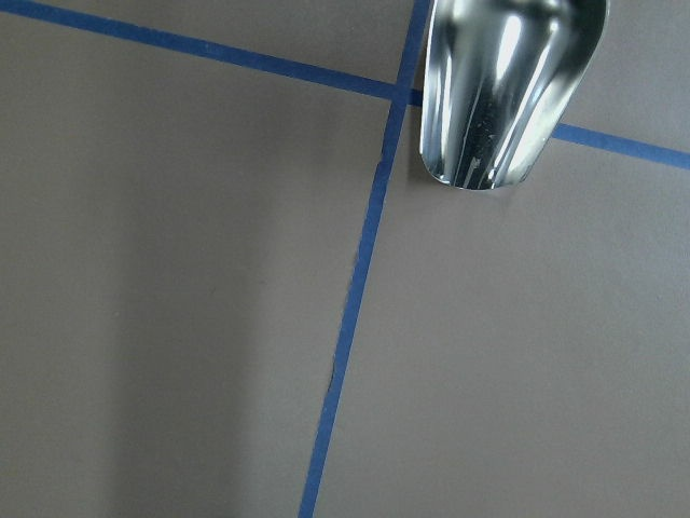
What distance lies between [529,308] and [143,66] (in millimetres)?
296

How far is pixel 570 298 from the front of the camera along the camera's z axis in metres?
0.34

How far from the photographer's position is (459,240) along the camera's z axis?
330 millimetres

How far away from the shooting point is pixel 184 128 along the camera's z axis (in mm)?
318

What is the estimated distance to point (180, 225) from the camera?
1.064ft

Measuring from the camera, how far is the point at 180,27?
311 mm

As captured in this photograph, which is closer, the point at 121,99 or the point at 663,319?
the point at 121,99

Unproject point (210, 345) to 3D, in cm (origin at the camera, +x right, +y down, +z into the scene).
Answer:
(-9.1, 5.9, 33.4)

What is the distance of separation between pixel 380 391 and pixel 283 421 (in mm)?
70

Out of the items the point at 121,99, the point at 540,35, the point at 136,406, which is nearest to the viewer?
the point at 540,35

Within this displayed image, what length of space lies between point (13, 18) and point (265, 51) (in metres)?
0.16

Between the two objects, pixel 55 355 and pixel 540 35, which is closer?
pixel 540 35

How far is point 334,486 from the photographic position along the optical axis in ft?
1.14

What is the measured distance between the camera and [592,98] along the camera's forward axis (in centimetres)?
32.2

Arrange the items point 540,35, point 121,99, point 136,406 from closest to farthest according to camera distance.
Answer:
point 540,35 → point 121,99 → point 136,406

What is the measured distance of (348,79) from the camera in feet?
1.04

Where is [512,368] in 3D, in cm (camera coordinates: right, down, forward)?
(11.4, 7.6, 34.2)

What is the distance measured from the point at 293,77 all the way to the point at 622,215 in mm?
234

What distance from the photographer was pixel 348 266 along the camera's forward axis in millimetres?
330

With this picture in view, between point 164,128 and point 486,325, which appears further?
point 486,325

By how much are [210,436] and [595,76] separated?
349 millimetres

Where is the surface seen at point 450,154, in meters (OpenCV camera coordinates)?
(0.065, -0.064, 0.311)

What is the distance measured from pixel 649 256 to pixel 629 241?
0.059 ft
